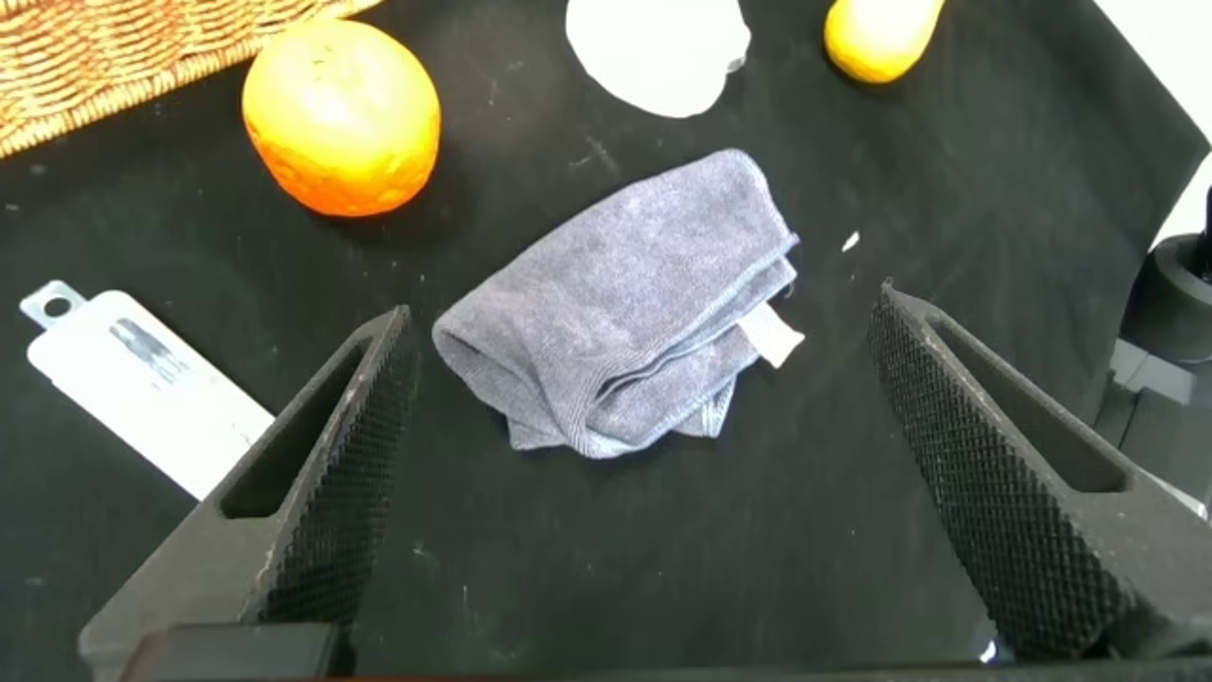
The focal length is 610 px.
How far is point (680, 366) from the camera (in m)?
0.274
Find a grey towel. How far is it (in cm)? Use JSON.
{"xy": [595, 341], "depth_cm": 25.3}
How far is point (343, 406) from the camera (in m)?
0.091
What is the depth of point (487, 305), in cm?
24.6
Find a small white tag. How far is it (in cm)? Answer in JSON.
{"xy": [777, 340], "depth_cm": 30.2}
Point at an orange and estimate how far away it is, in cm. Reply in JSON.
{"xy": [343, 112], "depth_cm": 21.1}
